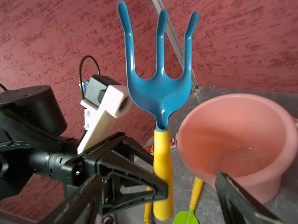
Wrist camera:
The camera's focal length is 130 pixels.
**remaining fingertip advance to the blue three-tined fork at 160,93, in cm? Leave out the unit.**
7.0

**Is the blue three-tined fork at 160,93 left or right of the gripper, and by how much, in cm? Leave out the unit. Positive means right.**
+0.3

